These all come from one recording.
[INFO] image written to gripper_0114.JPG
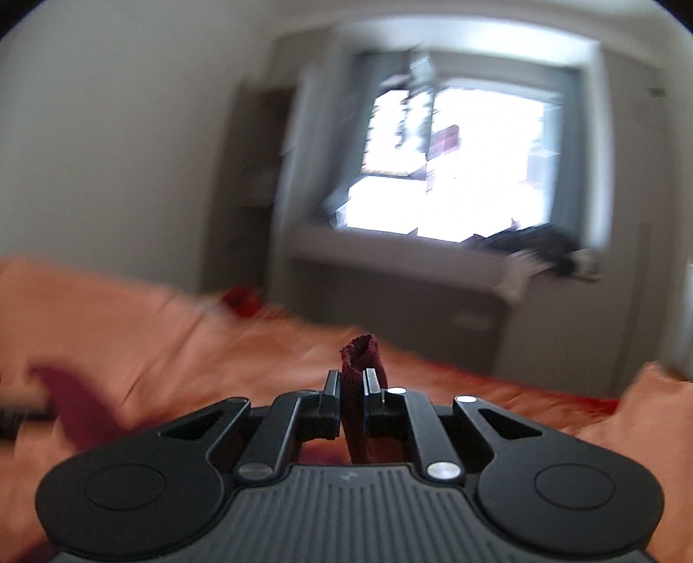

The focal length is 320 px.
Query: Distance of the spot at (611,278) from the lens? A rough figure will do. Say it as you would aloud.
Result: one hundred twenty-six centimetres
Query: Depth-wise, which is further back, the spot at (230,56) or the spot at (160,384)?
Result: the spot at (230,56)
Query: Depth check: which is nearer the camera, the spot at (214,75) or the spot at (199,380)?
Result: the spot at (199,380)
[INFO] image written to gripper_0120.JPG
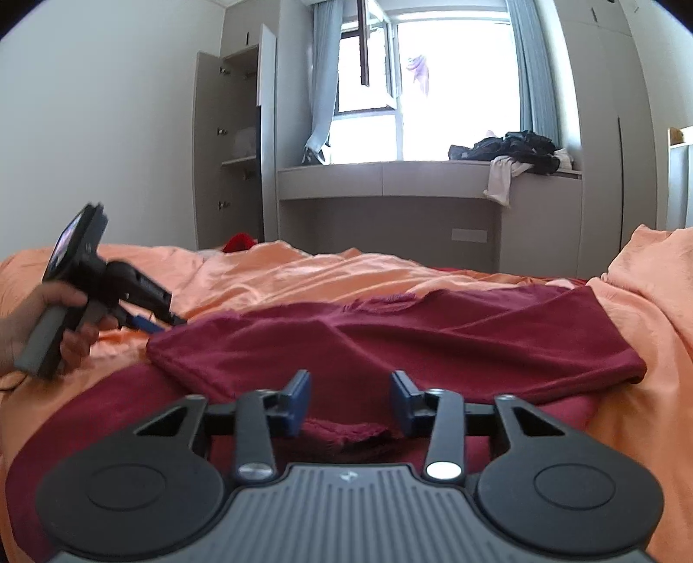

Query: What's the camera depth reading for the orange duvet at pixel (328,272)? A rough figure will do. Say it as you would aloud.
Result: sixty-four centimetres
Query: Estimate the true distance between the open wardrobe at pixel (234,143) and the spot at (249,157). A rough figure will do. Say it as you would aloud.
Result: twenty-nine centimetres
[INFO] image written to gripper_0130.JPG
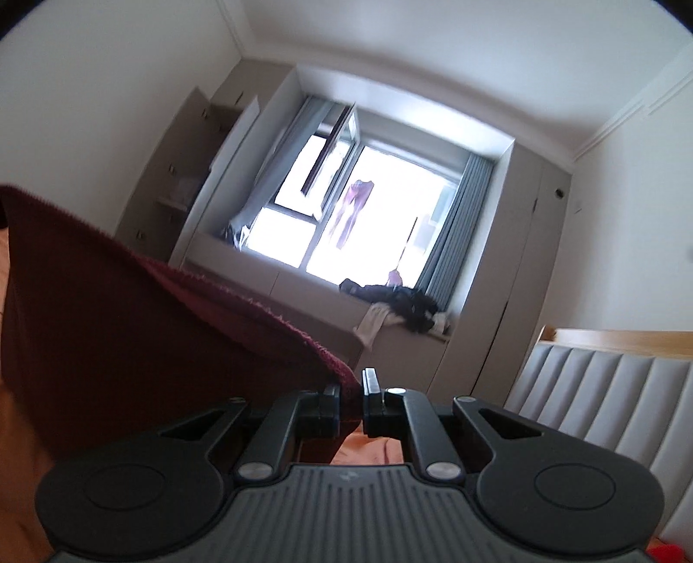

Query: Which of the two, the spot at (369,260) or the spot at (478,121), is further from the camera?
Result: the spot at (369,260)
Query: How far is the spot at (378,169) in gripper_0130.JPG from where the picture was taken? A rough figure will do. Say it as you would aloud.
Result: two hundred seventy-seven centimetres
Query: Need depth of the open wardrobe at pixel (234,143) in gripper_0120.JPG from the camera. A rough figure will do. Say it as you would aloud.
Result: two hundred thirteen centimetres
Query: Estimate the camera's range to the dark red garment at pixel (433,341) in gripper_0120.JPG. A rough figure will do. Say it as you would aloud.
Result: twenty-five centimetres
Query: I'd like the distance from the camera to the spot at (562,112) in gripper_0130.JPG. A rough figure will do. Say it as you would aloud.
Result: one hundred sixty-four centimetres
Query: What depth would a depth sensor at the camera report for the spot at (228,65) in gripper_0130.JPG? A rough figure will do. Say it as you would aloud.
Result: two hundred one centimetres
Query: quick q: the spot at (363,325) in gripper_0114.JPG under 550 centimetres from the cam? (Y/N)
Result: Y
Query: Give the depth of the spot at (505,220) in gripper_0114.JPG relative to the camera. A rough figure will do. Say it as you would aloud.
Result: two hundred seven centimetres
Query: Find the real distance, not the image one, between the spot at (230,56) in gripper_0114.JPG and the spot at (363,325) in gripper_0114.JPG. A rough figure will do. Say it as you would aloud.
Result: two hundred twenty-two centimetres
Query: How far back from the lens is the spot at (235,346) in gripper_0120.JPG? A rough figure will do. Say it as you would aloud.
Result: twenty-three centimetres
